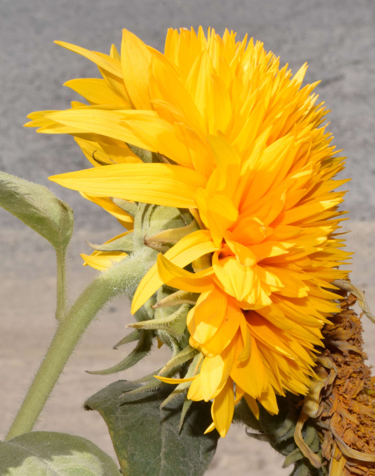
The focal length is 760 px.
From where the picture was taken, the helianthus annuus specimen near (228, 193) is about 25.6 cm away.
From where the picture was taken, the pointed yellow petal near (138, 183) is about 25.5 cm away.
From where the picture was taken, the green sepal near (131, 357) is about 32.0 cm away.
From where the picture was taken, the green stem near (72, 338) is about 28.9 cm away.
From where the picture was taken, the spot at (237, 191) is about 25.9 cm away.
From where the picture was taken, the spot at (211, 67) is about 26.2 cm away.
